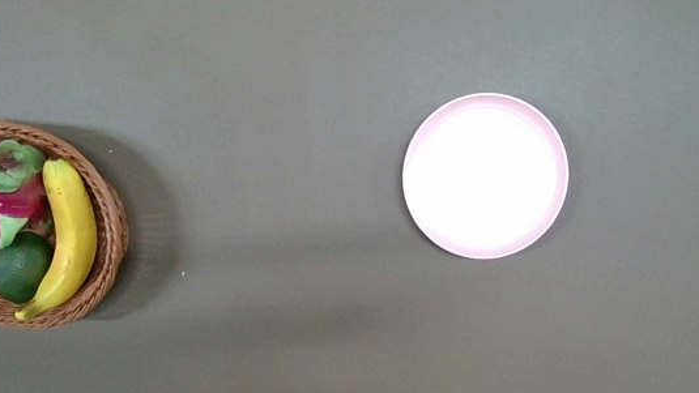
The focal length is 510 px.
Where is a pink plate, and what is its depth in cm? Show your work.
Pixel: (484, 176)
Endpoints: (401, 176), (568, 176)
Apparent span = 568 − 401 = 167 px
True span ≈ 19.9 cm
Depth = focal length × true span ÷ apparent span = 510 × 19.9 ÷ 167 = 60.8 cm
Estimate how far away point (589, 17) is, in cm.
58.8
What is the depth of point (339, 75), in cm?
61.2
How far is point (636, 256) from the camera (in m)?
0.638
